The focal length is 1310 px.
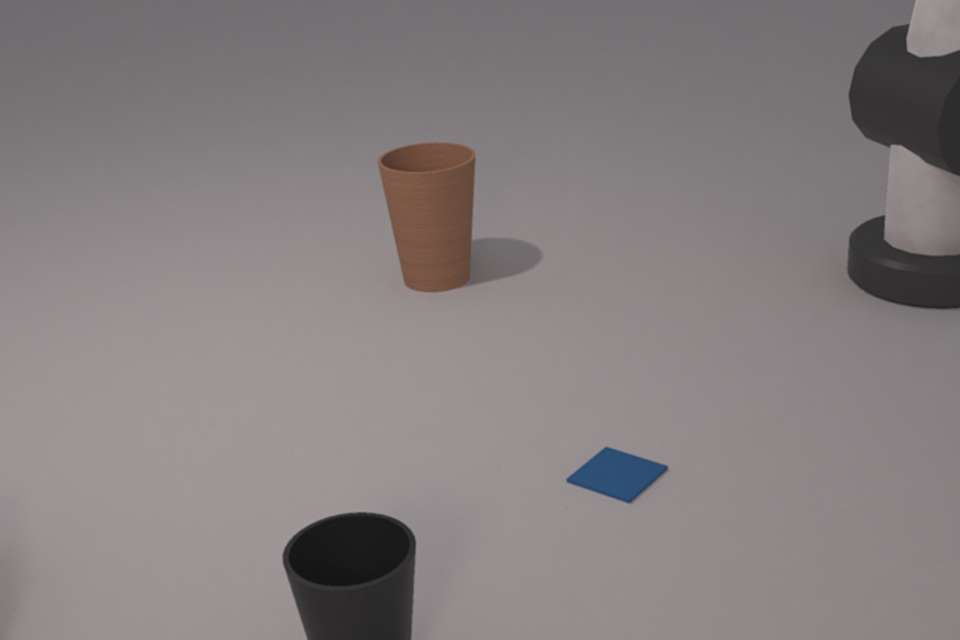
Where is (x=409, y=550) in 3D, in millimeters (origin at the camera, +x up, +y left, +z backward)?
(-111, 34, -630)

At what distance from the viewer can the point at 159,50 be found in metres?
2.01

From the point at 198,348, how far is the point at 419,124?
0.60m

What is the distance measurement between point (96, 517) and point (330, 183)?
626 mm

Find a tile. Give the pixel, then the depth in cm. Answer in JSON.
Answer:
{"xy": [617, 474], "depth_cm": 81.7}

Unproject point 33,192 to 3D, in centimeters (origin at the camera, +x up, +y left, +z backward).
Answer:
(13.8, 48.4, -141.4)

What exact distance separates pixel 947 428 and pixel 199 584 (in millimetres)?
481

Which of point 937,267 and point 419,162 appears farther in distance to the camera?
point 419,162

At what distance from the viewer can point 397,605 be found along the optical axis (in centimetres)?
62.5

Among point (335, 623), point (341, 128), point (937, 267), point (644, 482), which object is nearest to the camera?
point (335, 623)

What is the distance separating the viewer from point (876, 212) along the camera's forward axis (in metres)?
1.20

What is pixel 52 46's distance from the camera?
2.08m

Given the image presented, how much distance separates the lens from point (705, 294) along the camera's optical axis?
3.479 feet

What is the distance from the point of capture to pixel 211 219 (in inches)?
51.16

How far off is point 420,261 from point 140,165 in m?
0.53

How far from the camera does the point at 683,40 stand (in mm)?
1847

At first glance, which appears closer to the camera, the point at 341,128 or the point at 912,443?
the point at 912,443

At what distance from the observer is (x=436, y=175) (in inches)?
41.13
